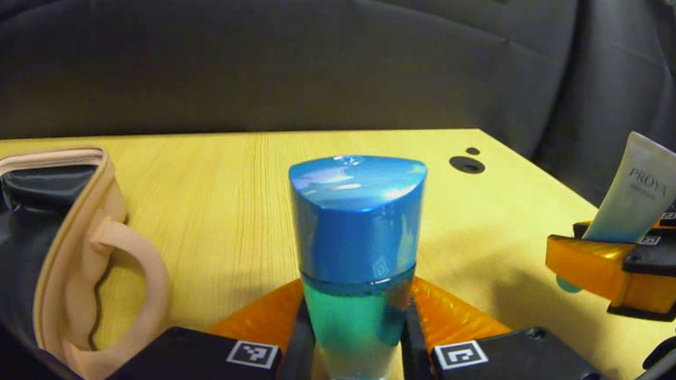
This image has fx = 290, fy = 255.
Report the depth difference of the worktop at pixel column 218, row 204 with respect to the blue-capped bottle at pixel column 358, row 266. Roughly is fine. 193 mm
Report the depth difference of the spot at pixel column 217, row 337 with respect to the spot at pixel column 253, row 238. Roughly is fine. -161 mm
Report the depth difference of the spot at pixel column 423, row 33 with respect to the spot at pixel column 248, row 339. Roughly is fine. 242 mm
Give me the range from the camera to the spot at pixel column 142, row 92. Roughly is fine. 308 mm
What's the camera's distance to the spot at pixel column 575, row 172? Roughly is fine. 510 mm
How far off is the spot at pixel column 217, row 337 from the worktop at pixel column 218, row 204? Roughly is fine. 214 mm
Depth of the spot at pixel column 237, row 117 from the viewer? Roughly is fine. 378 mm
